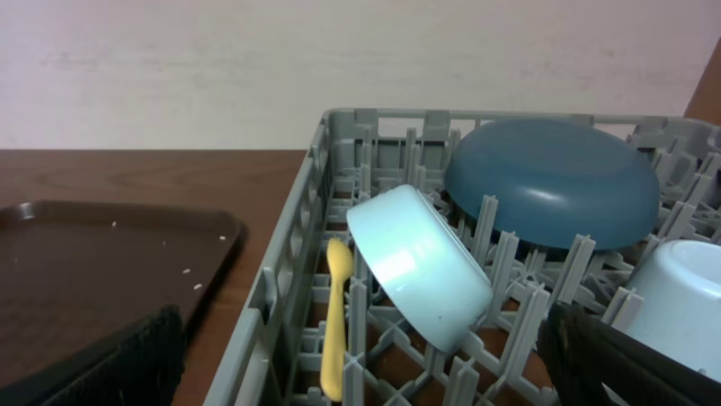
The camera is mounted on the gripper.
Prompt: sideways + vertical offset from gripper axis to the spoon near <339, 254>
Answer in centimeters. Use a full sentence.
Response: To line the gripper up with the spoon near <339, 254> in its own frame, it should move 1.7 cm to the left and 10.7 cm down.

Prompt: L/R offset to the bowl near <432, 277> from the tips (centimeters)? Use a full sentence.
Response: To be in line with the bowl near <432, 277>, the fingertips should slide 4.2 cm to the right.

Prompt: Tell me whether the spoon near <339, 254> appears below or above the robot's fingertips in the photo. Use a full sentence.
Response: The spoon near <339, 254> appears above the robot's fingertips in the photo.

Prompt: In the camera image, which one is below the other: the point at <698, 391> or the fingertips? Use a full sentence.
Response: In the camera image, the point at <698, 391> is below the fingertips.

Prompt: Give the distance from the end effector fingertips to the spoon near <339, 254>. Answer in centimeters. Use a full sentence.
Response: From the fingertips, the distance to the spoon near <339, 254> comes to 23.2 cm.

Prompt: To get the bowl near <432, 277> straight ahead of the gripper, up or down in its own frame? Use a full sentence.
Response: For pointing at the bowl near <432, 277>, the required vertical shift in gripper coordinates is down.

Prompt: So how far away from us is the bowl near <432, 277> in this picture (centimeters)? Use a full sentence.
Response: Measured from the camera, the bowl near <432, 277> is 20.6 cm away.

